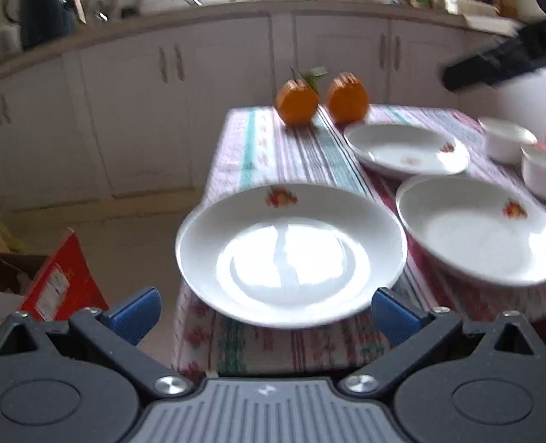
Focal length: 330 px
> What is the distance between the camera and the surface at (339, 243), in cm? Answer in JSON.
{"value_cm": 29.5}
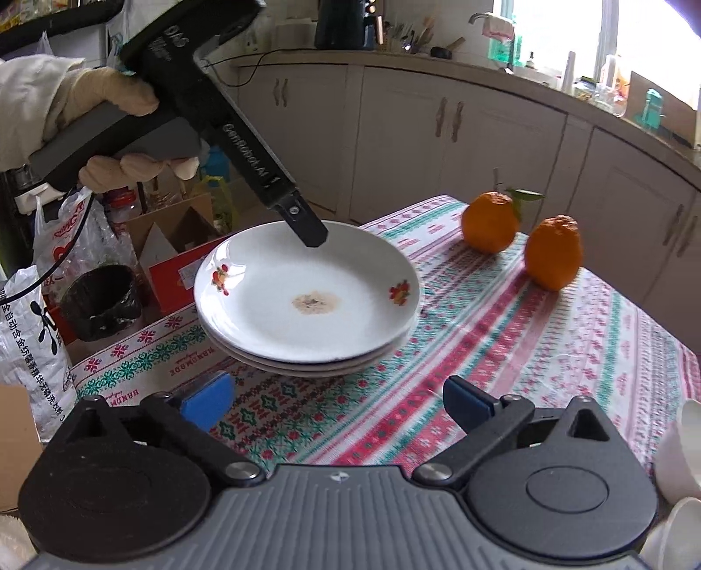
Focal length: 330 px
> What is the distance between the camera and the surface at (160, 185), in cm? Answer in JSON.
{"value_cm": 137.5}
